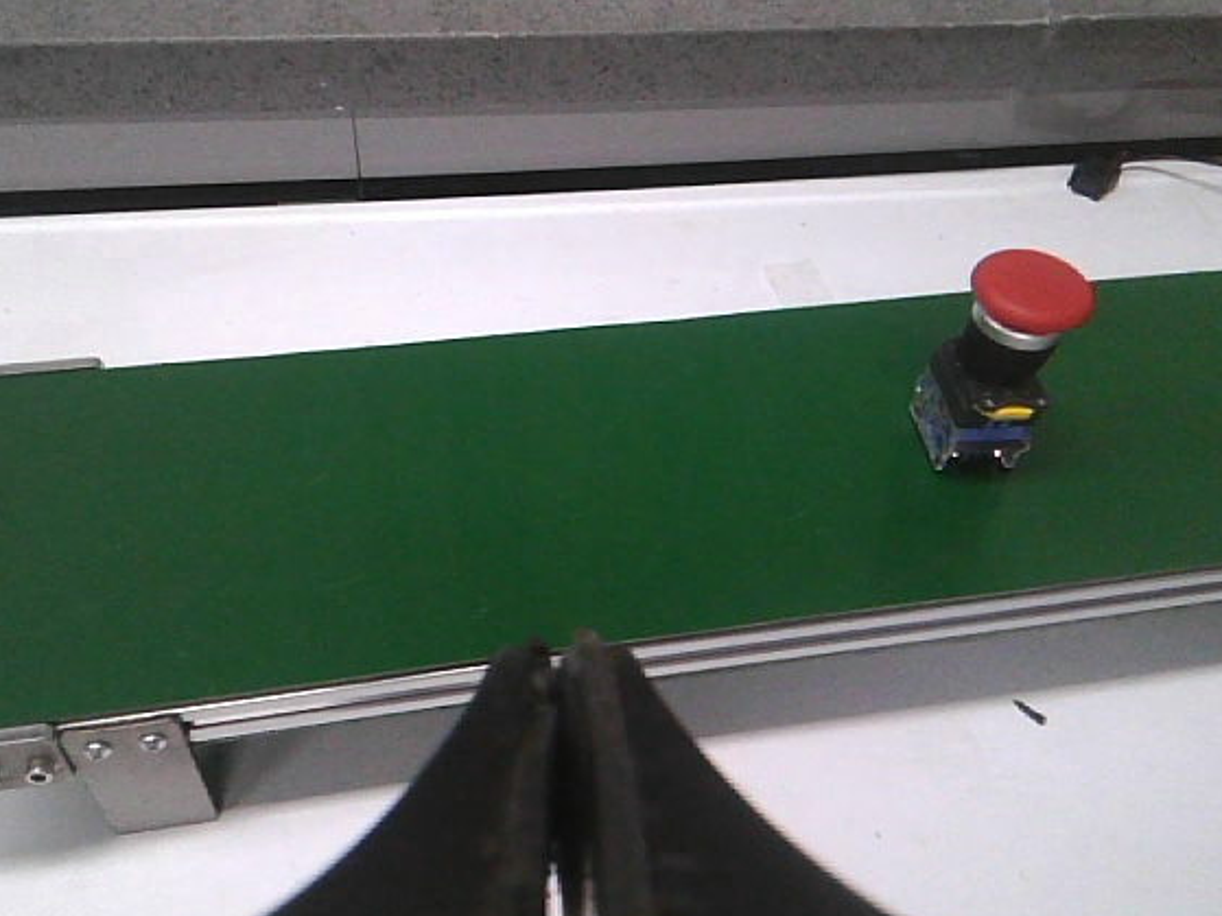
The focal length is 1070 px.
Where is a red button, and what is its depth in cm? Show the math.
Location: (1030, 291)
Endpoints: (973, 291), (1094, 291)
Size in the image = 1094 - 973 = 121 px
Physical size: about 3.6 cm
Depth = focal length * physical size / size in the image = 1070 * 3.6 / 121 = 31.8 cm
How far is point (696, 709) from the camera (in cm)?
39.7
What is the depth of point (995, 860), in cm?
36.3
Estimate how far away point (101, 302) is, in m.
0.527
